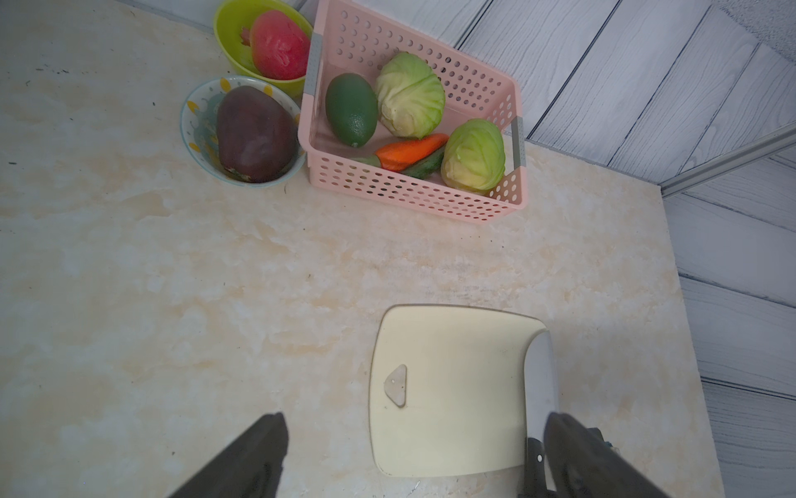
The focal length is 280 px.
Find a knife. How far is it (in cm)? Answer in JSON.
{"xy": [540, 362], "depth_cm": 42.9}
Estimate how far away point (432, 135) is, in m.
0.411
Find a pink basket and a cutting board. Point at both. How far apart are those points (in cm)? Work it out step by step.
Pink basket: at (357, 38), depth: about 37.5 cm
Cutting board: at (449, 355), depth: about 37.4 cm
Gap across the image: about 41.7 cm
Depth gap = 37.5 - 37.4 = 0.1 cm
Total distance = sqrt(gap across the image^2 + depth gap^2) = sqrt(41.7^2 + 0.1^2) = 41.7 cm
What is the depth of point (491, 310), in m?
0.415
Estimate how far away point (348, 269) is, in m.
0.351
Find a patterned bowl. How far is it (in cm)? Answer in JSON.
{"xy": [200, 108], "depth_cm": 28.7}
